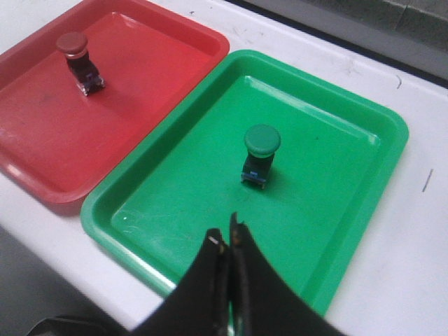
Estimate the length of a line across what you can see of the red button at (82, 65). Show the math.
Actual size ≈ 7.8 cm
Endpoints: (67, 34), (95, 90)
Size in the image = √((95 - 67)² + (90 - 34)²) = 63 px
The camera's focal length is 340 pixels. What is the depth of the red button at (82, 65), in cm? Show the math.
Distance from the camera = focal length × actual size / size in the image = 340 × 7.8 / 63 = 42.1 cm
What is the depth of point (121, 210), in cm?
38.7
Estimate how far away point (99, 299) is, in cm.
33.9
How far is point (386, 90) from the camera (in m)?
0.497
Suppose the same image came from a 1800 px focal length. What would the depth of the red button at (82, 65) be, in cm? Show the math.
Distance from the camera = focal length × actual size / size in the image = 1800 × 7.8 / 63 = 222.9 cm
